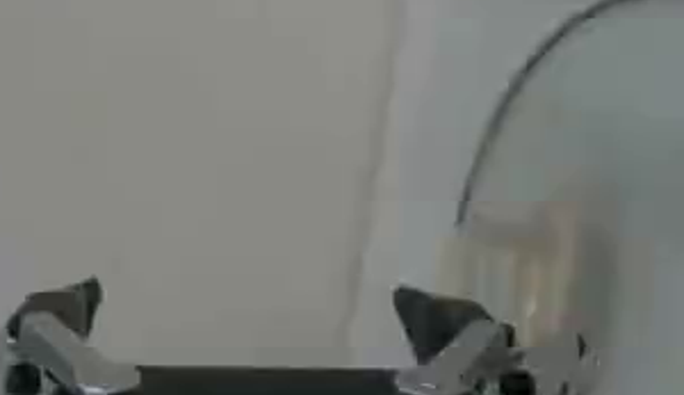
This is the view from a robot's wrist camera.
Input: camera to the spot at (343, 119) distance pls
In centimetres, please. Round it.
Output: 66 cm
Input: How far back from the lens is the spot at (603, 53)? In centimetres, please. Round it.
Output: 36 cm
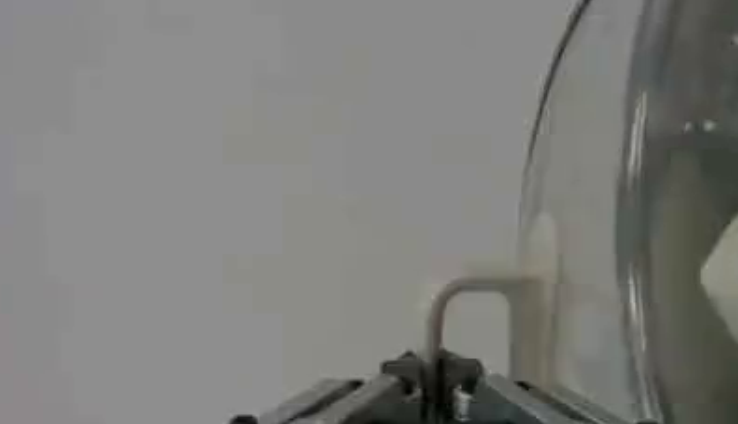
Input: camera to the spot at (79, 376) distance pls
In centimetres, please. Round it.
Output: 53 cm
Input: How far back from the lens is the spot at (509, 124)? In centimetres, please. Round it.
Output: 49 cm
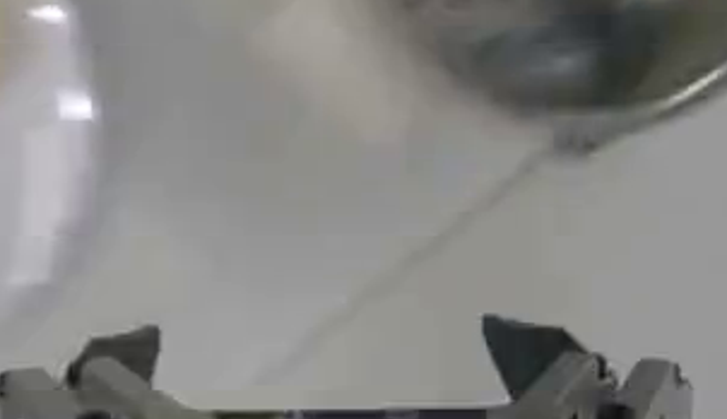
Input: camera to the spot at (25, 121) distance pls
In centimetres, please. Round it.
Output: 41 cm
Input: How far back from the lens is the spot at (261, 133)? In centimetres, please. Round it.
Output: 50 cm
